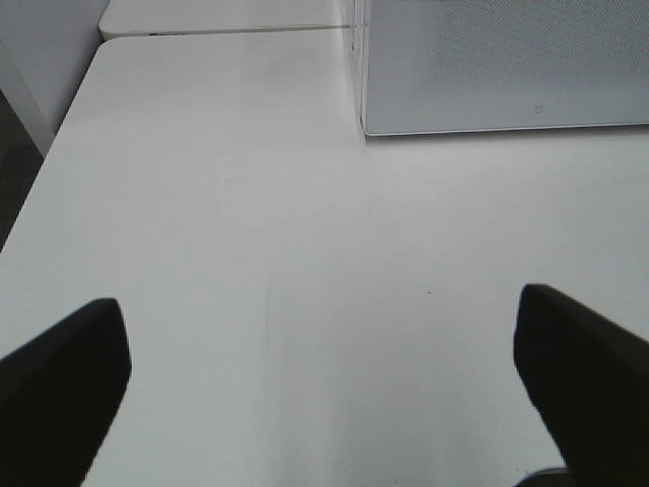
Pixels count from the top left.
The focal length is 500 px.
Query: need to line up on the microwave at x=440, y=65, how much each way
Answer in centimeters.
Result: 11.8 centimetres right; 4.1 centimetres up.
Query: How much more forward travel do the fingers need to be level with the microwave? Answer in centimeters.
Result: Approx. 39.8 centimetres.
